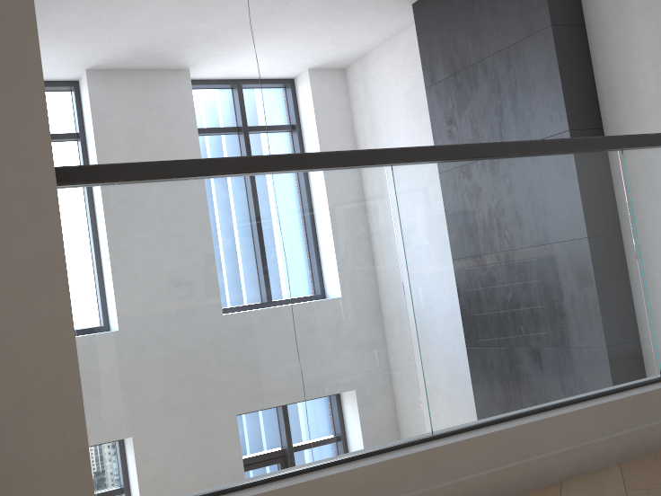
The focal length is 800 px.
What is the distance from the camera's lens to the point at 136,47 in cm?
681

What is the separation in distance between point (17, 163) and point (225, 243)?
59 cm

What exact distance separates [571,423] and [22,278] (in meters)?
1.73

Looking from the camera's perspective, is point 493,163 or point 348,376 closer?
point 348,376

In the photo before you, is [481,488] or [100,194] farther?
[481,488]

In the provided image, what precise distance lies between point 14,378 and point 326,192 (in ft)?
3.33

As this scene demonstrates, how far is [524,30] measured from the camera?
5.69 metres

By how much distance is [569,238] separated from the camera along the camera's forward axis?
2796mm

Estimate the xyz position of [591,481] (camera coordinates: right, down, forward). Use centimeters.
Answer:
(80, 71, 248)

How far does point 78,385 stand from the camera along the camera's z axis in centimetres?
188

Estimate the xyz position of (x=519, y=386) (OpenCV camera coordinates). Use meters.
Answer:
(0.61, 0.45, 2.62)

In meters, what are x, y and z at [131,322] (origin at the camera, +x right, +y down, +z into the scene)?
(-0.52, 0.19, 2.05)

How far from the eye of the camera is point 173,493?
80.8 inches

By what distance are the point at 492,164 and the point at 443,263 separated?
0.40m

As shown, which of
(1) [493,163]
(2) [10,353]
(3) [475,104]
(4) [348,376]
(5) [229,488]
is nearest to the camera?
(2) [10,353]

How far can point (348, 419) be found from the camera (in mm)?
2312

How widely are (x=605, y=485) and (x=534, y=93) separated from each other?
3.77 m

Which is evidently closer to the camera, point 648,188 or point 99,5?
point 648,188

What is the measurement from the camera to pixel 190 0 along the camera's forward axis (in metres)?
5.96

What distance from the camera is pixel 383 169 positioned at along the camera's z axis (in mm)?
2467

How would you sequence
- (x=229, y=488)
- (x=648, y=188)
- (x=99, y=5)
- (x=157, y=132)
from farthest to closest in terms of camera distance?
(x=157, y=132) → (x=99, y=5) → (x=648, y=188) → (x=229, y=488)

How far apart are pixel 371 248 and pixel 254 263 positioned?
39 cm

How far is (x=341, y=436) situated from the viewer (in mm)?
2296
